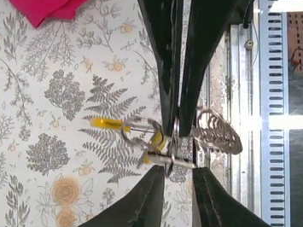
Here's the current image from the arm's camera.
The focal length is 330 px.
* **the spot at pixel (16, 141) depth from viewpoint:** 497 millimeters
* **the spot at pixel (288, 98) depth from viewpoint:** 452 millimeters
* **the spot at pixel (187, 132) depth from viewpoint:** 147 millimeters
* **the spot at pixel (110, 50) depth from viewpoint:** 494 millimeters
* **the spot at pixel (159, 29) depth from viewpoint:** 119 millimeters
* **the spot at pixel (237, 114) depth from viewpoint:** 459 millimeters
